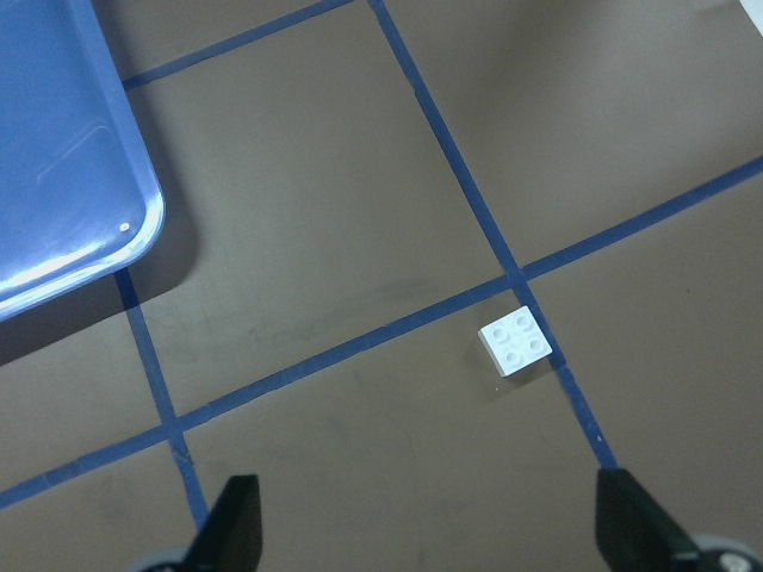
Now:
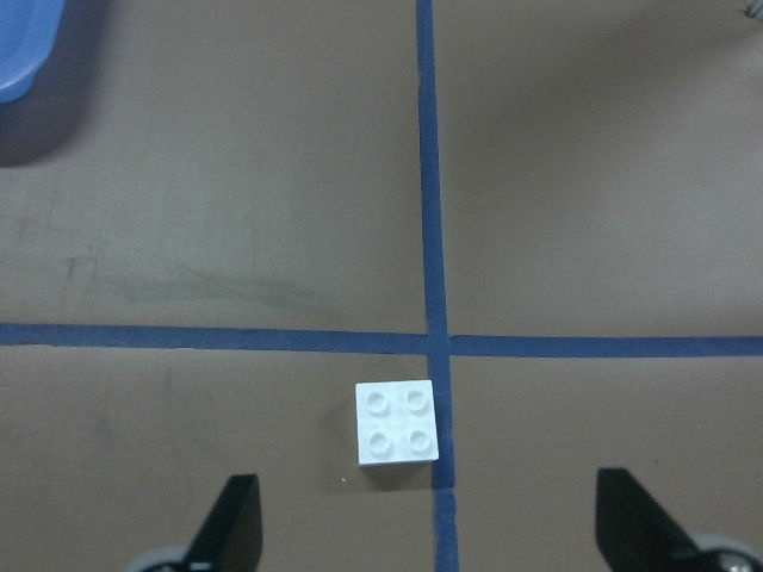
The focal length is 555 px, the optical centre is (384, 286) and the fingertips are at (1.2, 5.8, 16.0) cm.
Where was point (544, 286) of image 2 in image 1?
[567, 204]
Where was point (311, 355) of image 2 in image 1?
[438, 322]
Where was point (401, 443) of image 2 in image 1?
[526, 352]
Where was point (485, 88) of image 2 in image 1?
[463, 71]
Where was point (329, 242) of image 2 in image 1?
[411, 240]
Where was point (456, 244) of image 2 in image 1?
[495, 201]
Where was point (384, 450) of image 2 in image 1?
[517, 361]
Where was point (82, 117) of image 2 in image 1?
[198, 229]
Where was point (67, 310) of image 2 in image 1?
[270, 363]
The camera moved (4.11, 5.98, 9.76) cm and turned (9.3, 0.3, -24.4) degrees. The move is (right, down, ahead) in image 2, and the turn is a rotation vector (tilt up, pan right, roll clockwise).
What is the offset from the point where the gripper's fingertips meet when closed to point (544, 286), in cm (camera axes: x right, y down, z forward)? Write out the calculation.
Same point in image 1: (567, 204)
Lens distortion: small
Without the rotation = (567, 204) rotated by (-9.3, -0.3, 24.4) degrees = (563, 374)
Disparity in y = 374 - 286 = 88 px
Pixels from centre = 374 - 286 = 88 px
Depth = (focal length * move down - pixels from centre * move ahead) / disparity = (555 * 5.98 - 88 * 9.76) / 88 = (3318.9 - 858.88) / 88 = 2460.02 / 88 = 28.0 cm
Right of the camera = (x - centre x) * depth / focal length = (544 - 384) * 28.0 / 555 = 8.1 cm
Down from the camera = (y - centre y) * depth / focal length = (286 - 286) * 28.0 / 555 = 0.0 cm
From the fingertips = (right, down, depth) - fingertips = (8.1, 0.0, 28.0) - (1.2, 5.8, 16.0) = (6.9, -5.8, 12.0) cm
Between the fingers? no
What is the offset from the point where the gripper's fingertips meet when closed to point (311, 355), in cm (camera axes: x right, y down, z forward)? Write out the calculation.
Same point in image 1: (438, 322)
Lens distortion: small
Without the rotation = (438, 322) rotated by (-9.3, -0.3, 24.4) degrees = (397, 431)
Disparity in x = 397 - 311 = 86 px
Pixels from centre = 397 - 384 = 13 px
Depth = (focal length * move right - pixels from centre * move ahead) / disparity = (555 * 4.11 - 13 * 9.76) / 86 = (2281.05 - 126.88) / 86 = 2154.17 / 86 = 25.0 cm
Right of the camera = (x - centre x) * depth / focal length = (311 - 384) * 25.0 / 555 = -3.3 cm
Down from the camera = (y - centre y) * depth / focal length = (355 - 286) * 25.0 / 555 = 3.1 cm
From the fingertips = (right, down, depth) - fingertips = (-3.3, 3.1, 25.0) - (1.2, 5.8, 16.0) = (-4.5, -2.7, 9.0) cm
Between the fingers? no
